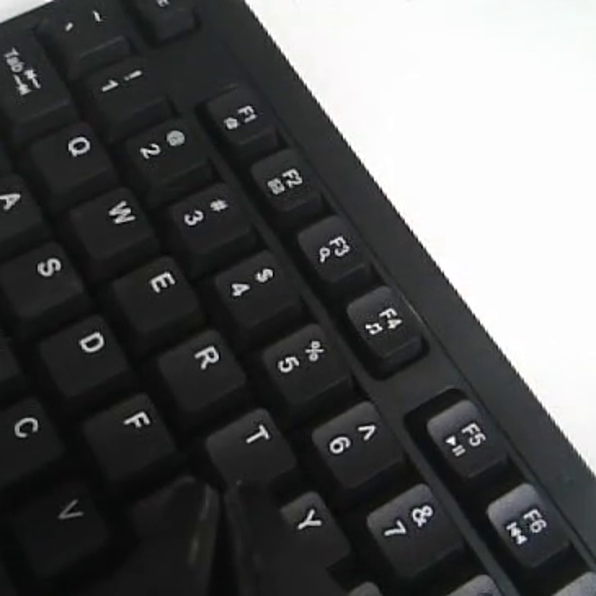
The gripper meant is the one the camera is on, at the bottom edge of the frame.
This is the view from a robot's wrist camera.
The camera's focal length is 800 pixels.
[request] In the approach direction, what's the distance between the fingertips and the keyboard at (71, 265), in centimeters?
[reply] 6cm
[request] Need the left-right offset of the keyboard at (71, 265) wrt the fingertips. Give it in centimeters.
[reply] Left: 3cm
